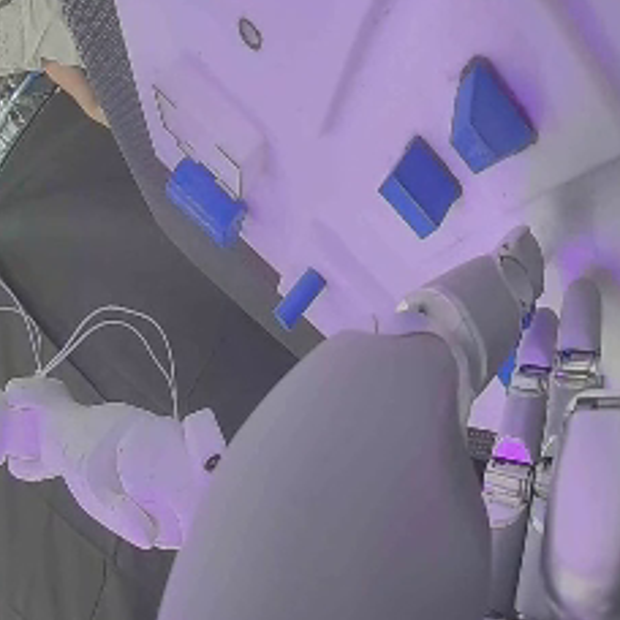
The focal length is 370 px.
the spot at pixel (409, 259) or the spot at pixel (428, 123) farther away ... spot at pixel (409, 259)
estimated 3D distance, the spot at pixel (428, 123) to the spot at pixel (409, 246) (mm) ... 66
depth reading for the spot at pixel (569, 270) (mm) ... 107
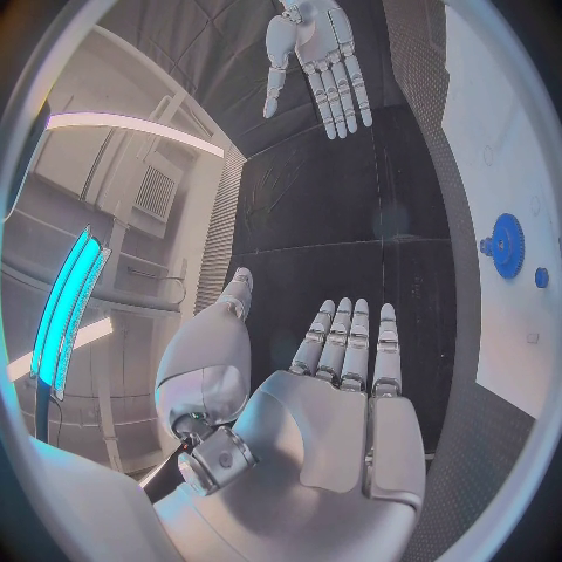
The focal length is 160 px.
the spot at pixel (374, 247) or the spot at pixel (253, 118) farther away ... spot at pixel (253, 118)
estimated 3D distance, the spot at pixel (166, 273) to the spot at pixel (413, 307) (mm) ... 2217
depth reading for the spot at pixel (166, 273) (mm) ... 1613
